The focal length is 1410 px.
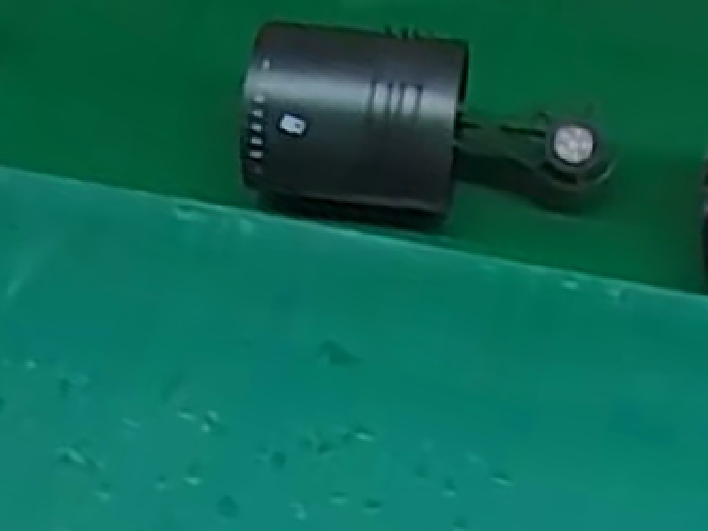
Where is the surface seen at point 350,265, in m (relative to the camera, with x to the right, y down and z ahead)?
(-0.001, 0.000, 0.442)

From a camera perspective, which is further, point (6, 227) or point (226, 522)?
point (6, 227)

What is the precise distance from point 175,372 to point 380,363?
61 millimetres

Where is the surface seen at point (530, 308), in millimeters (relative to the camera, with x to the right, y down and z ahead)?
(54, 13, 432)

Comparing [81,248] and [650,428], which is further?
[81,248]

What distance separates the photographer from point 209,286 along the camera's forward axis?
0.439m

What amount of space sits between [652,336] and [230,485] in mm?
134

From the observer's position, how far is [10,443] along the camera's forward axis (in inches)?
15.99

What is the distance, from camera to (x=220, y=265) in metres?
0.444

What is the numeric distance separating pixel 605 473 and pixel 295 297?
0.108 m

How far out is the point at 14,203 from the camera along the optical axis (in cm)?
46.4

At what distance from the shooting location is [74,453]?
40.4cm

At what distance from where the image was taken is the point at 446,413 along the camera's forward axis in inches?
16.16

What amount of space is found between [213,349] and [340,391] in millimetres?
41

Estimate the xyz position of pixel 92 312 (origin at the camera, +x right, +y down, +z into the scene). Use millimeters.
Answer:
(-80, 14, 435)

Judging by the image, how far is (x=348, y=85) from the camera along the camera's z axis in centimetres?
43.5

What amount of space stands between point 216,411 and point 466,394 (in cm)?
7.3

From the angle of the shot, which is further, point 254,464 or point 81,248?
point 81,248

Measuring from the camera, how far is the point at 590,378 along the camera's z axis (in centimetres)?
41.7

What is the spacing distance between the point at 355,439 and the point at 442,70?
120 mm

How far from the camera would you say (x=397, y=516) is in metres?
0.392
